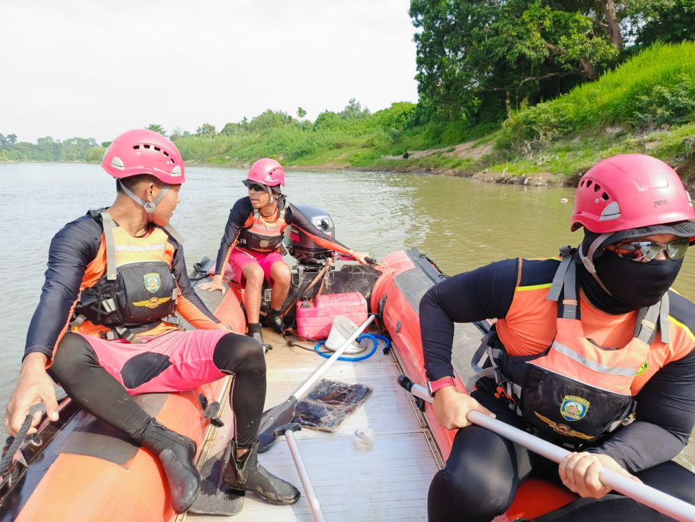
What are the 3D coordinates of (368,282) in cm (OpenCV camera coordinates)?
(19, 19, 387)

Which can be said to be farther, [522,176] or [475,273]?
[522,176]

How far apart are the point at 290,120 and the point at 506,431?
61944mm

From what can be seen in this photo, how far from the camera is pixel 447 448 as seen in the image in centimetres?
192

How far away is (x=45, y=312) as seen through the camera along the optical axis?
145 centimetres

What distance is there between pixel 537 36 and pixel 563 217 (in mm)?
10980

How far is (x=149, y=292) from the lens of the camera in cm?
186

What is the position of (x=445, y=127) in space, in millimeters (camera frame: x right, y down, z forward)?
(5667, -7670, 25500)

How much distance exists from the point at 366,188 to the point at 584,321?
627 inches

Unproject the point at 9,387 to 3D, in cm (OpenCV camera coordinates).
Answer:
(-271, 101, 354)

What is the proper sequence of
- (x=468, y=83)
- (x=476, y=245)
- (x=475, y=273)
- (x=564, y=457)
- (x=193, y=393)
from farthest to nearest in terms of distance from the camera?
1. (x=468, y=83)
2. (x=476, y=245)
3. (x=193, y=393)
4. (x=475, y=273)
5. (x=564, y=457)

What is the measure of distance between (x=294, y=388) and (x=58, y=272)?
1.62 metres

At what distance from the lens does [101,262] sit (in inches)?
70.3

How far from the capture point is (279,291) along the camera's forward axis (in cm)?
354

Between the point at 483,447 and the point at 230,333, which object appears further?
the point at 230,333

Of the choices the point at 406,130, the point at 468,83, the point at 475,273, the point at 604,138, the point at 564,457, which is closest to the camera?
the point at 564,457

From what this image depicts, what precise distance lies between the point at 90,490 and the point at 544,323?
5.00ft

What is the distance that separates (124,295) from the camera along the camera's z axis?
5.92ft

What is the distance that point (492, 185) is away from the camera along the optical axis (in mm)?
14805

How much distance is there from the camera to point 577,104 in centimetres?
1502

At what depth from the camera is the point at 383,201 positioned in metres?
13.5

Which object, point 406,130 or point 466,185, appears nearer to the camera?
point 466,185

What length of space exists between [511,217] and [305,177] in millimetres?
16942
